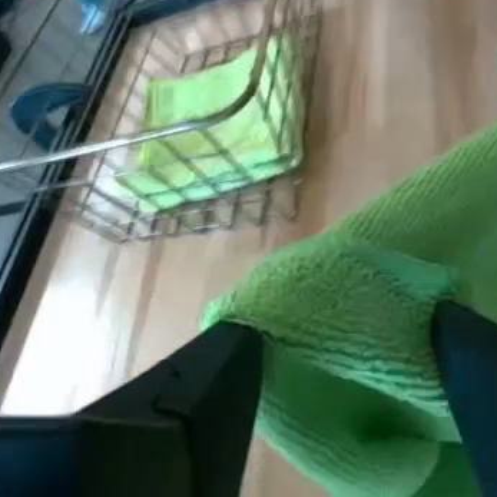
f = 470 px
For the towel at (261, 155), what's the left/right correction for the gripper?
5.1 centimetres left
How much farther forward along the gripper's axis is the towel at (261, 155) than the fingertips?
25.9 centimetres
